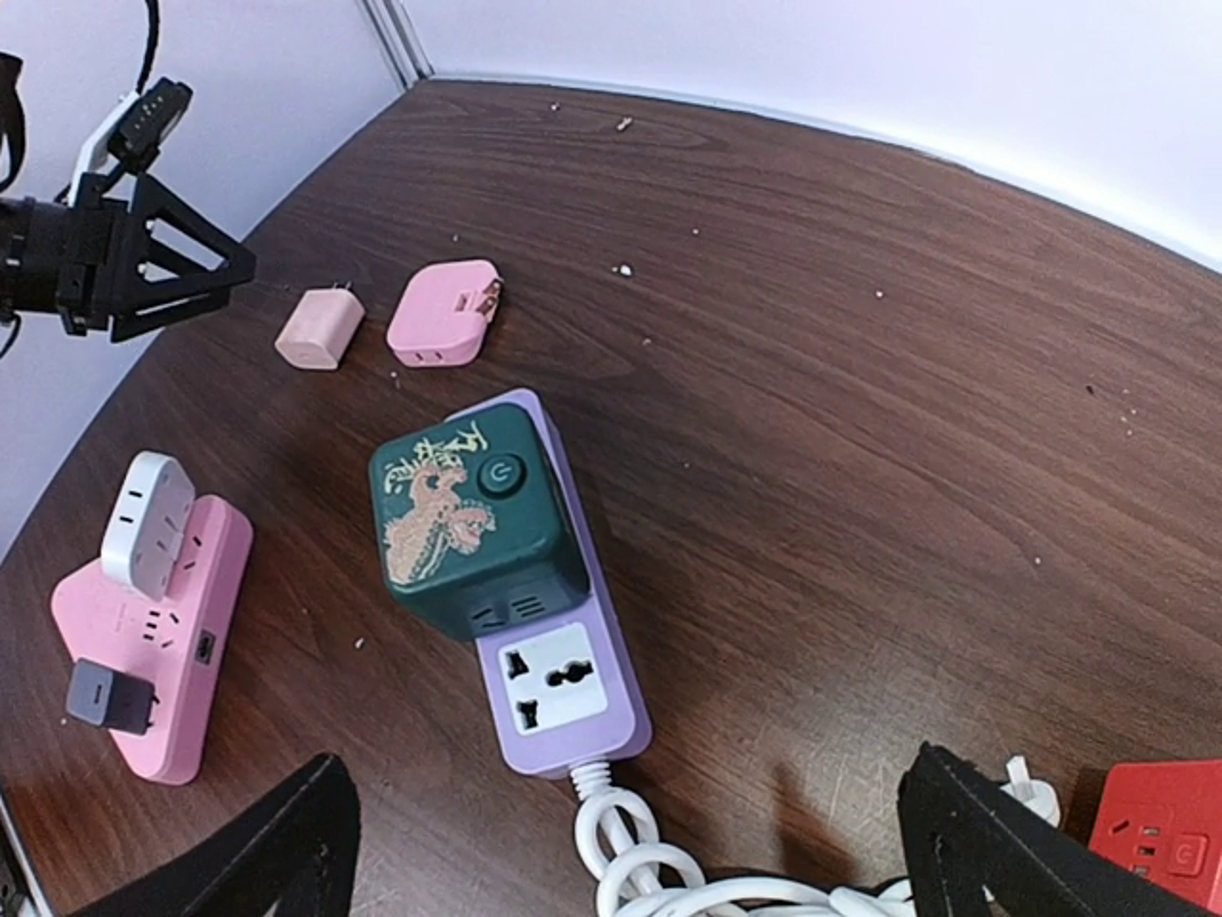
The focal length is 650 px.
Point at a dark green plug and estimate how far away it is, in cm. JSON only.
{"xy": [478, 543], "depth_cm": 18.1}
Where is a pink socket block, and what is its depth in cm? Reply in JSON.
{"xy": [319, 329], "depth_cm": 34.6}
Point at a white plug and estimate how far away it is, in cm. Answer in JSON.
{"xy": [142, 543], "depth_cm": 23.2}
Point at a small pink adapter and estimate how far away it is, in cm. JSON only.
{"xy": [447, 306], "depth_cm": 34.3}
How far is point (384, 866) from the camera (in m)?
0.217
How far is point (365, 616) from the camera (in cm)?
27.8
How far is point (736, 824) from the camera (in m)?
0.205
